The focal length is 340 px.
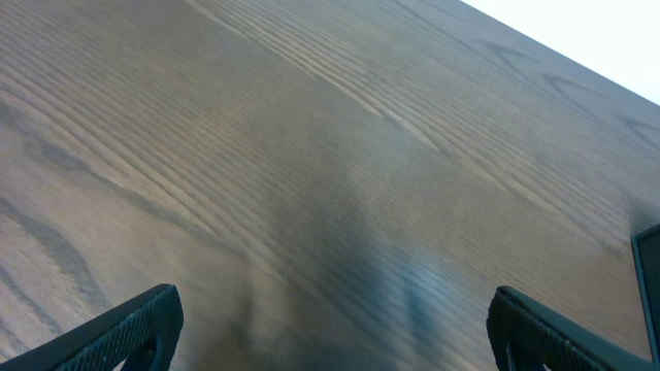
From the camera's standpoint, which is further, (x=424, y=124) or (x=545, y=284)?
(x=424, y=124)

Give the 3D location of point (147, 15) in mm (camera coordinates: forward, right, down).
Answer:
(313, -175, -161)

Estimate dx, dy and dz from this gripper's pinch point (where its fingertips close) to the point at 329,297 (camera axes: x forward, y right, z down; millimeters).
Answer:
(110, -1, 34)

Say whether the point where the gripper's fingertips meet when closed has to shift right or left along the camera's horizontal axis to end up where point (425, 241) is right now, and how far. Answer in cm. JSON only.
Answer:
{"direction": "right", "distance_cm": 6.9}

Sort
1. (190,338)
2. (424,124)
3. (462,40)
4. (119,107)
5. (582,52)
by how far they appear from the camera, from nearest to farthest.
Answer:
(190,338) → (119,107) → (424,124) → (462,40) → (582,52)

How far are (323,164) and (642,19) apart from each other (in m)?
0.512

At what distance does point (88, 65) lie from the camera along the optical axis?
0.261m

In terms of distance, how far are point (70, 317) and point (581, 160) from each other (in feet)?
1.488

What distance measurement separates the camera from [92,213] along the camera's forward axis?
0.649 ft

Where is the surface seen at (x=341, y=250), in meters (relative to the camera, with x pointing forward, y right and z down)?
(0.225, 0.006, 0.043)

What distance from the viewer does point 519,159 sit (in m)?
0.330

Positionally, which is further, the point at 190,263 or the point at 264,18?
the point at 264,18

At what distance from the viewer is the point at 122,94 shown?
0.253 meters

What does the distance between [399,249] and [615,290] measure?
0.186m

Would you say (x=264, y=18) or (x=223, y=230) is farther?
(x=264, y=18)

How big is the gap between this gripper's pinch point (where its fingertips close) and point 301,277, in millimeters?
116

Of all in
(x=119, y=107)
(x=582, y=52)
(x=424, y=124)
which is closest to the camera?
(x=119, y=107)

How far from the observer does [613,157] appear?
0.378 meters

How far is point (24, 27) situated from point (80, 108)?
10.4 centimetres

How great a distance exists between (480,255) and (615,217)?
0.173 metres

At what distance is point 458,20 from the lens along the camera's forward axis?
48.2 cm

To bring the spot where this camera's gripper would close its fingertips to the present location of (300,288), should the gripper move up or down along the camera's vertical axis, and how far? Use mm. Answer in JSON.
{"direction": "down", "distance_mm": 28}

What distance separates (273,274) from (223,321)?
1.50 inches

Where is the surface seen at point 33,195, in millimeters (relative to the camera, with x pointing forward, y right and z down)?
(196, -177, 5)

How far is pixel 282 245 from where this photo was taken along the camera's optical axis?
217 millimetres

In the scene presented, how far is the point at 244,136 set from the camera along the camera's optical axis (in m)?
0.260

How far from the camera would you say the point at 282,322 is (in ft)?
0.625
